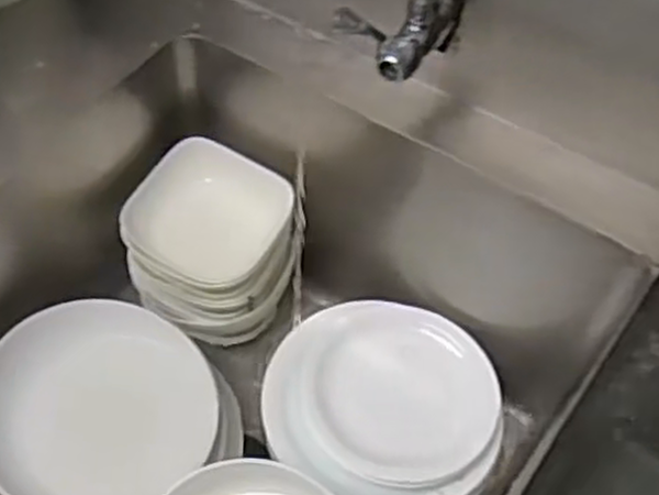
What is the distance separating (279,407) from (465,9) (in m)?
0.41

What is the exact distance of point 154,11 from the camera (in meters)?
0.90

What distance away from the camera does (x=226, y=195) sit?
0.86m

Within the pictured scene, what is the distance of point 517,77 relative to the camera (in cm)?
80.4

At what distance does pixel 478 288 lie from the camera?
0.88 meters

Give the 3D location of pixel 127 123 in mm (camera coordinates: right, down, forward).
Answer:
(-204, -125, 845)

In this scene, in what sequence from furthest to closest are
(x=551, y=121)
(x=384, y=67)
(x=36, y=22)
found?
(x=36, y=22) > (x=551, y=121) > (x=384, y=67)

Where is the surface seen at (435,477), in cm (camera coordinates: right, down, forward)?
(9.7, 21.7, 81.7)

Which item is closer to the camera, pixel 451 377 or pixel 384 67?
pixel 384 67

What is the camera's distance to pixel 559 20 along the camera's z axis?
2.469ft

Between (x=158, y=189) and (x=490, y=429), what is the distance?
401 mm

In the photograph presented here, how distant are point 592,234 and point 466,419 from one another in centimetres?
21.8

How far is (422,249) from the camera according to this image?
35.27 inches

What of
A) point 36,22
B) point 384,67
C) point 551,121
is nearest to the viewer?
point 384,67

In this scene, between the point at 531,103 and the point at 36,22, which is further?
the point at 36,22

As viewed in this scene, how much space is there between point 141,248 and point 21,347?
153 millimetres

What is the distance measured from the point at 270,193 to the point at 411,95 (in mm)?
165

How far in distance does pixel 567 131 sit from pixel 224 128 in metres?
0.33

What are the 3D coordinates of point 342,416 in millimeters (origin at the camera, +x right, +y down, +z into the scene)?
(11, 166, 844)

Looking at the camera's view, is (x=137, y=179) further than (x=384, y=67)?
Yes

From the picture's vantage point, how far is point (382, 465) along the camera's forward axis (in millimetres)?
822

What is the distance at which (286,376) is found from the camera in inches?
34.13

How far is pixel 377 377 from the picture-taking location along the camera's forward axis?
854mm
